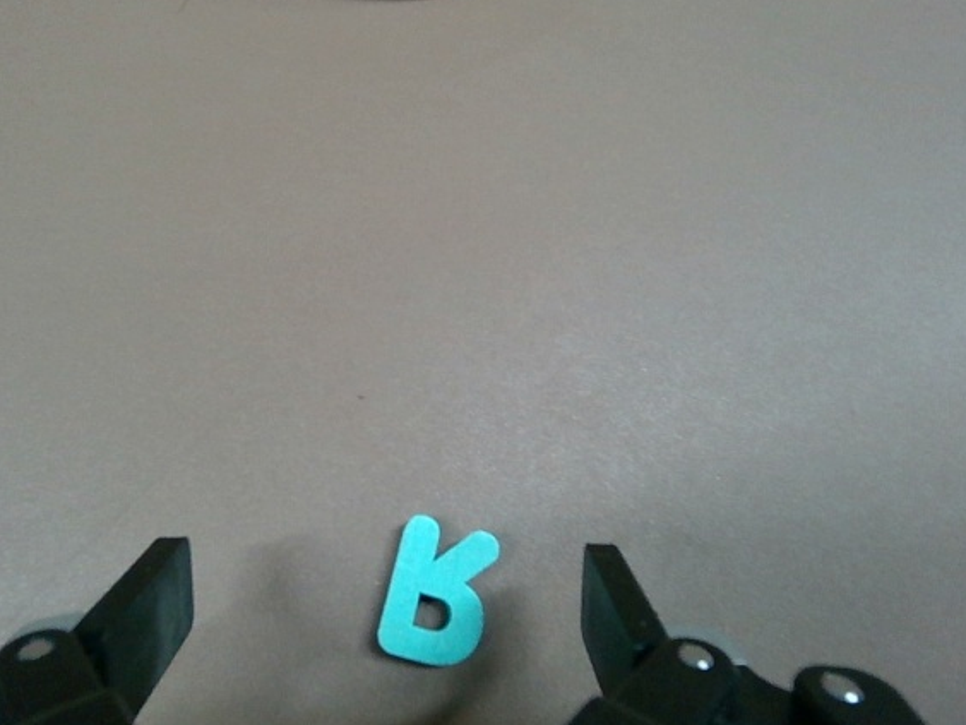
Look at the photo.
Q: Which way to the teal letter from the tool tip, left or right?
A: right
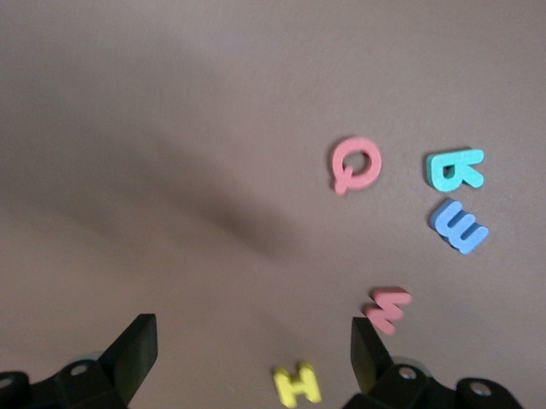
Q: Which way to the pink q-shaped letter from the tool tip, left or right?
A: right
